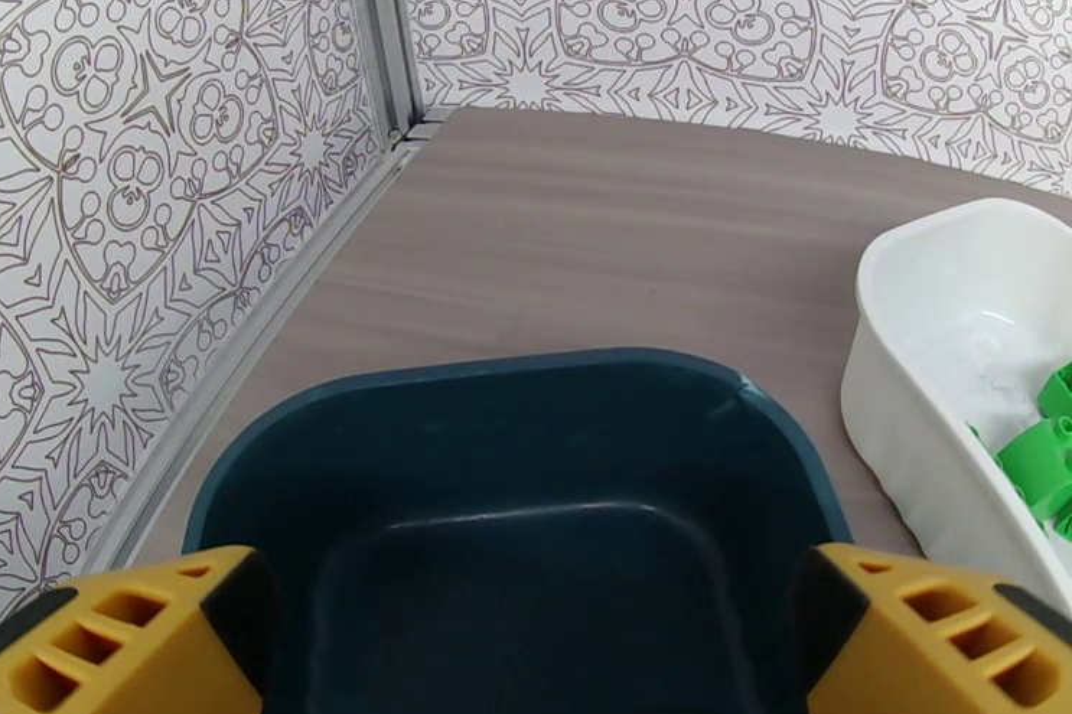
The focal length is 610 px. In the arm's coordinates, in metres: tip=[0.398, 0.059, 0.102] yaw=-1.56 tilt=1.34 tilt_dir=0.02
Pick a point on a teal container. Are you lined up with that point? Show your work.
Teal container: at (537, 556)
Spot straight below the gripper: (538, 708)
Gap right in the image ≈ 0.002 m
Gap up in the image ≈ 0.055 m
Image right, in the arm's axes = (cos(yaw), sin(yaw)) = (cos(-1.56), sin(-1.56)) = (0.011, -1.000)
Image up, in the arm's axes = (-sin(yaw), cos(yaw)) = (1.000, 0.011)
Move = gap right × image right + gap up × image up = 0.002 × (0.011, -1.000) + 0.055 × (1.000, 0.011) = (0.055, -0.001) m
Goal = tip + move = (0.398, 0.059) + (0.055, -0.001) = (0.453, 0.058) m
Length of the move = √(0.055² + (-0.001)²) = 0.055 m
Lined up (within 0.02 m)? 0.055 ≥ 0.02, so no
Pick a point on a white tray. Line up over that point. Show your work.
White tray: at (965, 287)
Spot straight below the gripper: (538, 708)
Gap right in the image ≈ 0.216 m
Gap up in the image ≈ 0.143 m
Image right, in the arm's axes = (cos(yaw), sin(yaw)) = (cos(-1.56), sin(-1.56)) = (0.011, -1.000)
Image up, in the arm's axes = (-sin(yaw), cos(yaw)) = (1.000, 0.011)
Move = gap right × image right + gap up × image up = 0.216 × (0.011, -1.000) + 0.143 × (1.000, 0.011) = (0.145, -0.214) m
Goal = tip + move = (0.398, 0.059) + (0.145, -0.214) = (0.543, -0.155) m
Length of the move = √(0.145² + (-0.214)²) = 0.258 m
Lined up before moving (within 0.02 m)? 0.258 ≥ 0.02, so no
